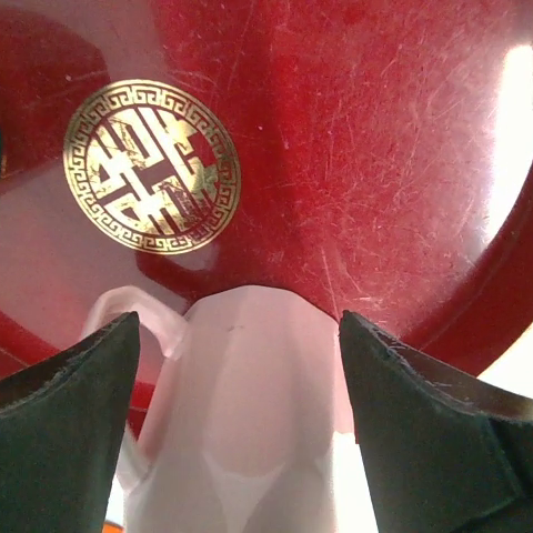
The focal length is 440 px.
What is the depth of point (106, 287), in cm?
20.3
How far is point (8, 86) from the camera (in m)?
0.16
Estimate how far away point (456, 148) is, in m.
0.15
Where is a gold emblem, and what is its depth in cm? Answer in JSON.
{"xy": [153, 171], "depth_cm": 16.9}
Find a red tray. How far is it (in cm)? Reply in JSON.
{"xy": [414, 138], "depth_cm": 14.9}
